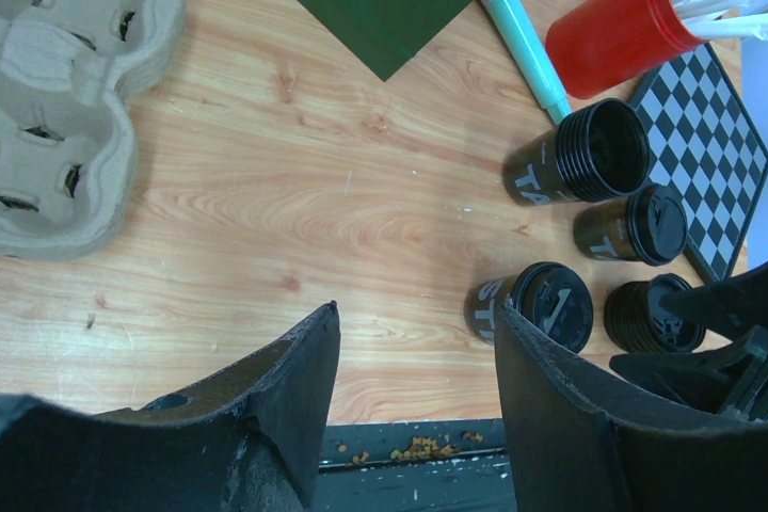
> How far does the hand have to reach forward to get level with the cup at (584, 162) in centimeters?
23.5cm
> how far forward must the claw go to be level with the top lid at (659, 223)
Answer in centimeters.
25.3cm
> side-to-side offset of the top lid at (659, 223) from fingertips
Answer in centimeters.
right: 25.1cm
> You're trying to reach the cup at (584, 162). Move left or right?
right
